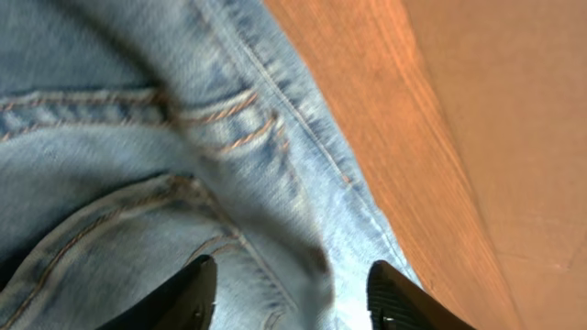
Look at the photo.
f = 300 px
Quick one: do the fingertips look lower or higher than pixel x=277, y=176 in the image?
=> lower
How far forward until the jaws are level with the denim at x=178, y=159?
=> approx. 0.080 metres
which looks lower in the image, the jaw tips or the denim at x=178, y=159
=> the jaw tips
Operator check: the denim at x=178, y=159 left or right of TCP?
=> left
